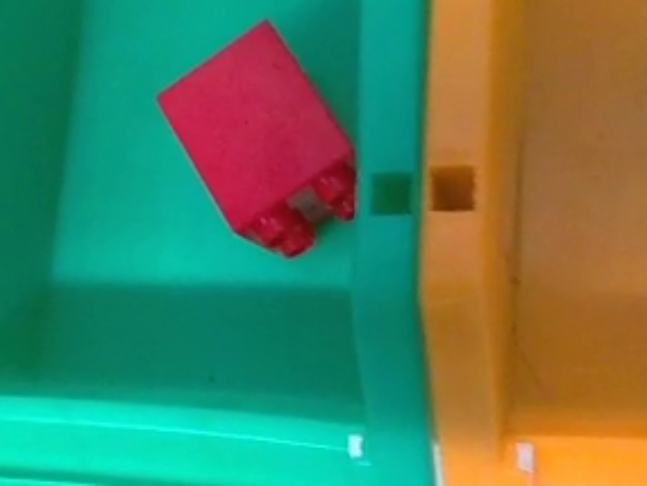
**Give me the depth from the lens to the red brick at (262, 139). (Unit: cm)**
19.4 centimeters

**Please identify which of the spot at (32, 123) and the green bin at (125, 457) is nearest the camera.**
the green bin at (125, 457)

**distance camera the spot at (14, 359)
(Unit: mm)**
222 millimeters

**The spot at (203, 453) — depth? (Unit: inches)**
7.0 inches

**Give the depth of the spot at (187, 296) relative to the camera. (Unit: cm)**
22.6 centimeters

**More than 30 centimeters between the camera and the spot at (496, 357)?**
no

